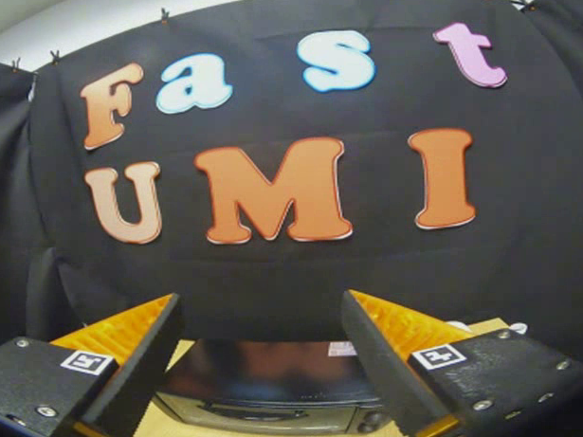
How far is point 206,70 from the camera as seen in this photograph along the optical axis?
685 millimetres

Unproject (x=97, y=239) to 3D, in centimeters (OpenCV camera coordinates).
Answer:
(-60.6, 8.9, 84.1)

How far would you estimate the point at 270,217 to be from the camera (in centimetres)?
71.6

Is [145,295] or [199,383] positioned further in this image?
[145,295]

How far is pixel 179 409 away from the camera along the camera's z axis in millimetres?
387

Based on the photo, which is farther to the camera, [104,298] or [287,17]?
[104,298]

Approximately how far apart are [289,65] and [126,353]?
741mm

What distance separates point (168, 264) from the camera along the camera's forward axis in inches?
30.75

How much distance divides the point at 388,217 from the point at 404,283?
0.190 meters

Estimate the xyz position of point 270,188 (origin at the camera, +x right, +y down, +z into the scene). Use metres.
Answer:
(-0.047, -0.079, 0.705)

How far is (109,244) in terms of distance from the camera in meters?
0.836

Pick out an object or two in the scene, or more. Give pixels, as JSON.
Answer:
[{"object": "toaster oven", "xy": [266, 391]}]

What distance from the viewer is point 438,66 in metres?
0.619

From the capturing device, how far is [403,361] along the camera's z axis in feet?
0.289

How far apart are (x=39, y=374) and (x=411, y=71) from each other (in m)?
0.816

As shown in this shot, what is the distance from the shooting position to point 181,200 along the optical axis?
745 millimetres

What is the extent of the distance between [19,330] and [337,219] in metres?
1.208
